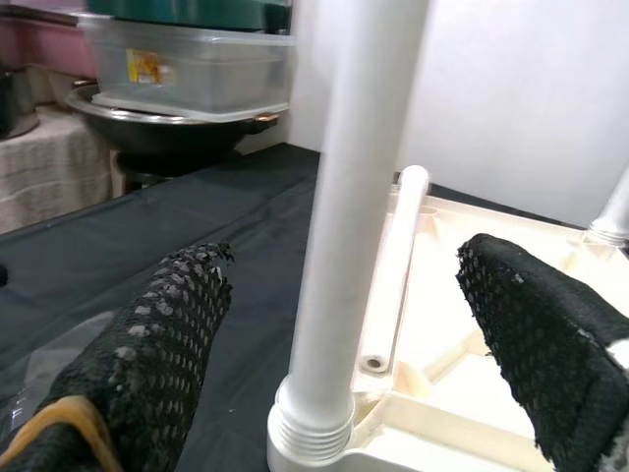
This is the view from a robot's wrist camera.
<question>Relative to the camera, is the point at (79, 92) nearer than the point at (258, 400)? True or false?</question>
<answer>false</answer>
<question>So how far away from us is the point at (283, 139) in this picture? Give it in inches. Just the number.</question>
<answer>37.5</answer>
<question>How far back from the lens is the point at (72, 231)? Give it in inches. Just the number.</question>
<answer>18.7</answer>
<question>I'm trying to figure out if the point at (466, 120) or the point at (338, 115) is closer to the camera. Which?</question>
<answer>point at (338, 115)</answer>
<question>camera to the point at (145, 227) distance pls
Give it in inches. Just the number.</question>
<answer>20.0</answer>
